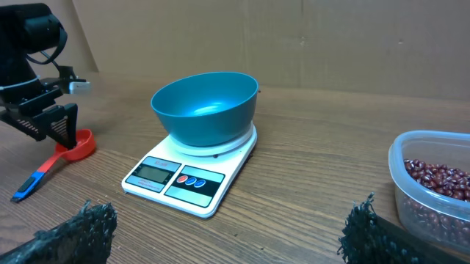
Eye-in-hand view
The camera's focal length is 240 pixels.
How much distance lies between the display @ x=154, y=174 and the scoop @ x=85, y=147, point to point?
Roughly 178 millimeters.

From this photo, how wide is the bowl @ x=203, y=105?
Roughly 136 millimeters.

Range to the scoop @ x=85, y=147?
Roughly 431 millimeters.

